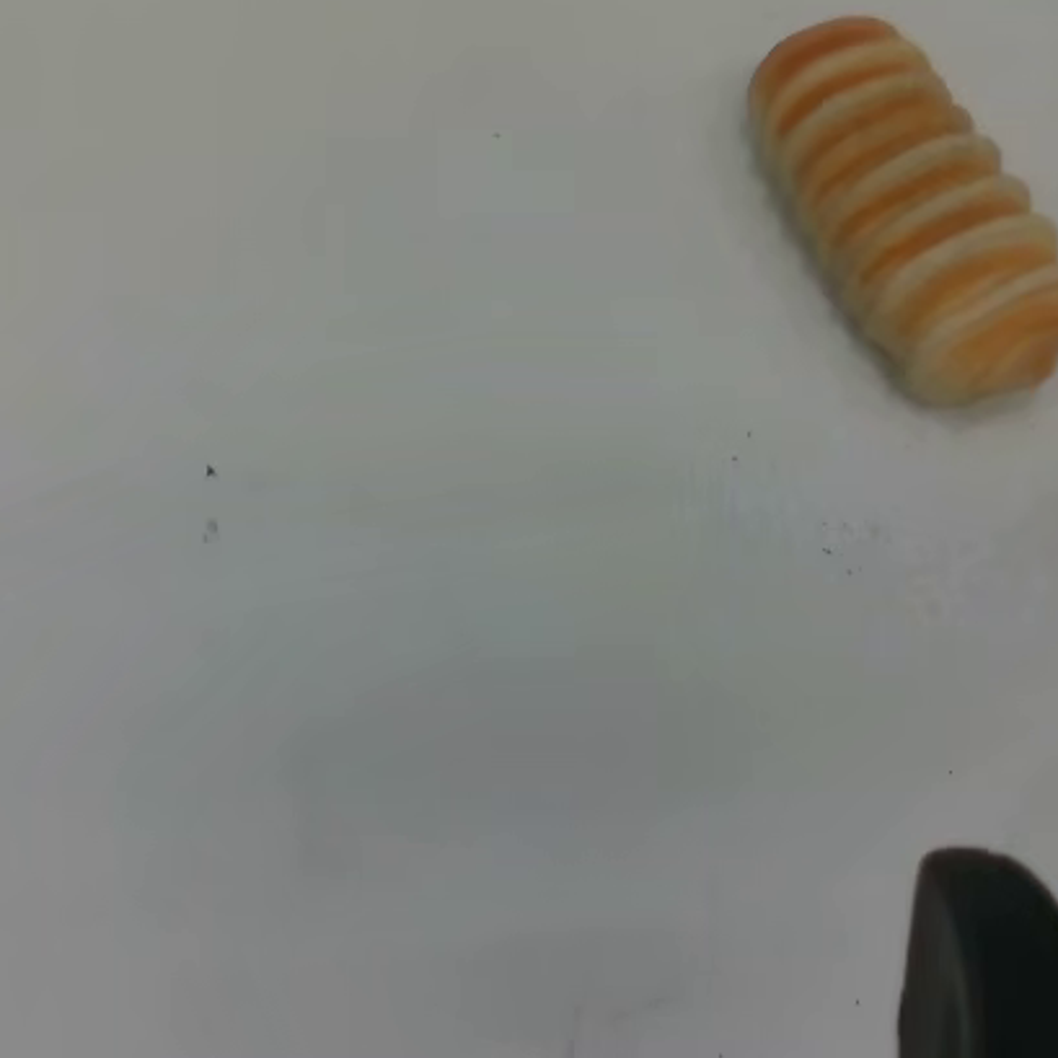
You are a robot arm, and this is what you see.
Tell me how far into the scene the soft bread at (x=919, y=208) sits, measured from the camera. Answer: 48.5 cm
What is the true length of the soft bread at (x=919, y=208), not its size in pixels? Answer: 14.3 cm
